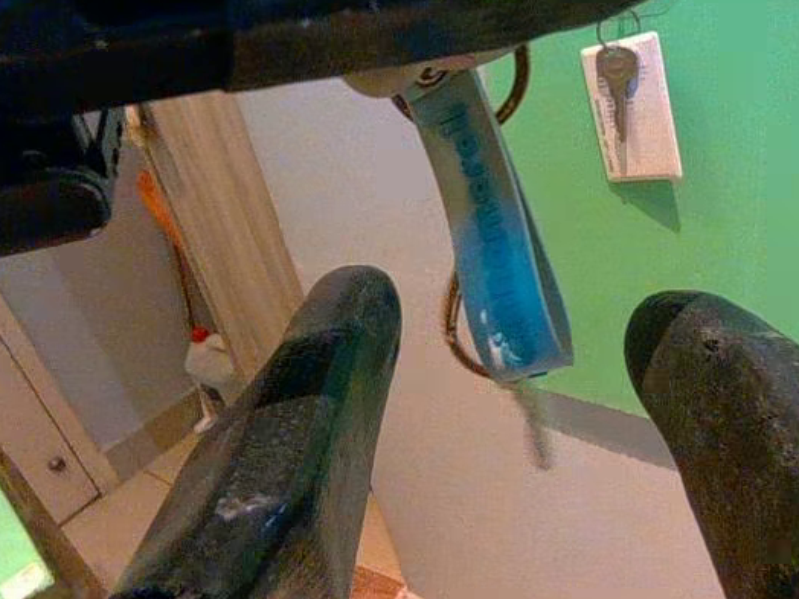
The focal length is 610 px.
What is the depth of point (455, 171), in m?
0.10
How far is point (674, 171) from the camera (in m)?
0.34
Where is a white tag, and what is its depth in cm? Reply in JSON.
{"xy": [651, 153], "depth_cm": 34.3}
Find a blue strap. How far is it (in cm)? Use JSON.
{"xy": [513, 301], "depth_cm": 10.2}
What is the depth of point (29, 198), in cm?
8.2
